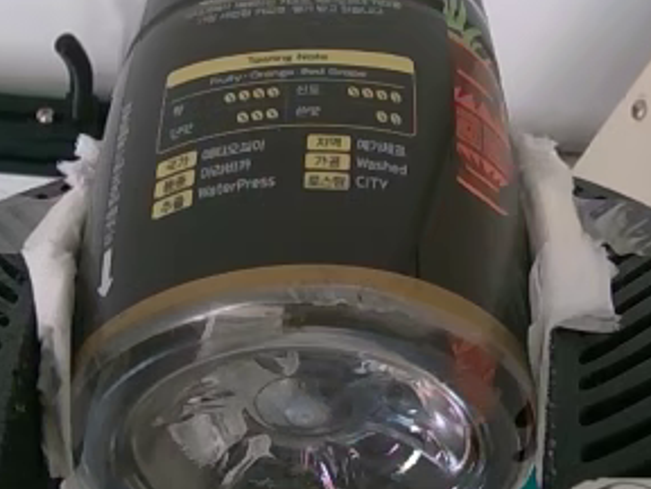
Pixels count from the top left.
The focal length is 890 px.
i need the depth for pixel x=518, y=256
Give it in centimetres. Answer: ~10.3 centimetres
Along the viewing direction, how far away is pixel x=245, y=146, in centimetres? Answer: ~9.9 centimetres
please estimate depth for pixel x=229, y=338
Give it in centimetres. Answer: ~9.0 centimetres
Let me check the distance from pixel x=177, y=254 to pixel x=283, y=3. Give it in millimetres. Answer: ~38 millimetres
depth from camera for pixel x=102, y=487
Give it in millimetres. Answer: ~102 millimetres
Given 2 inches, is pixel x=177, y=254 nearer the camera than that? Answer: nope
